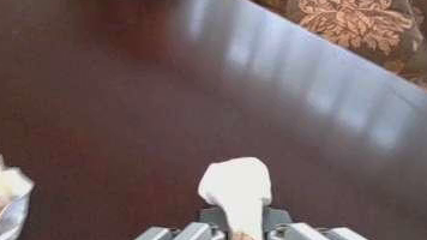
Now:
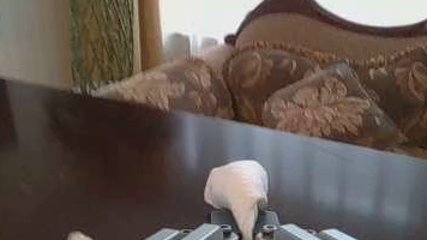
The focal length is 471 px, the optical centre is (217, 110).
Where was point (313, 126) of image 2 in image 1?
[342, 33]
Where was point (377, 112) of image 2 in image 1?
[417, 36]
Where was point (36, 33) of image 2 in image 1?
out of view
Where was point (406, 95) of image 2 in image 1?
out of view
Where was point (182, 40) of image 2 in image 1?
out of view
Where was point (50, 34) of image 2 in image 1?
out of view
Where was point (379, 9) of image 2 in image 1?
out of view
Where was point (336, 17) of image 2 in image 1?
out of view
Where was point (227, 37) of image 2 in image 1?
out of view
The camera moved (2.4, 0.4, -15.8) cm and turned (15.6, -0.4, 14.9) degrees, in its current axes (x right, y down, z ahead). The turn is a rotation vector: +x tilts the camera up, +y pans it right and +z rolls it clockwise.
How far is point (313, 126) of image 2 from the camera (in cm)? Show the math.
Same point in image 1: (342, 33)
Lens distortion: small
Without the rotation = (342, 33) rotated by (-15.6, 0.4, -14.9) degrees = (336, 131)
Parallax in x = 336 − 313 = 23 px
Pixels from centre = 336 − 217 = 119 px
Depth = (focal length × move right − pixels from centre × move ahead) ÷ parallax = (471 × 2.4 − 119 × (-15.8)) ÷ 23 = (1130.4 − (-1880.2)) ÷ 23 = 3010.6 ÷ 23 = 130.9 cm
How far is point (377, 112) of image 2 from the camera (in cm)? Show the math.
Same point in image 1: (417, 36)
Lens distortion: small
Without the rotation = (417, 36) rotated by (-15.6, 0.4, -14.9) degrees = (408, 115)
Parallax in x = 408 − 377 = 31 px
Pixels from centre = 408 − 217 = 191 px
Depth = (focal length × move right − pixels from centre × move ahead) ÷ parallax = (471 × 2.4 − 191 × (-15.8)) ÷ 31 = (1130.4 − (-3017.8)) ÷ 31 = 4148.2 ÷ 31 = 133.8 cm
